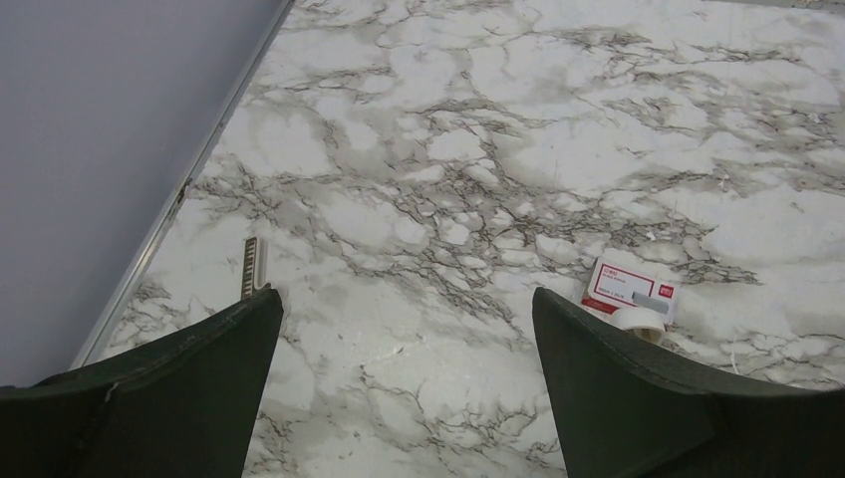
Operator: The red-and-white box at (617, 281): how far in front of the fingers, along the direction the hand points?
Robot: About 12.0 cm.
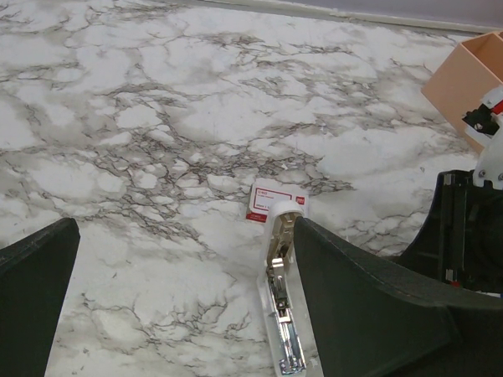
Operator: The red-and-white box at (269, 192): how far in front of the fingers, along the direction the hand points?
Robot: About 18.1 cm.
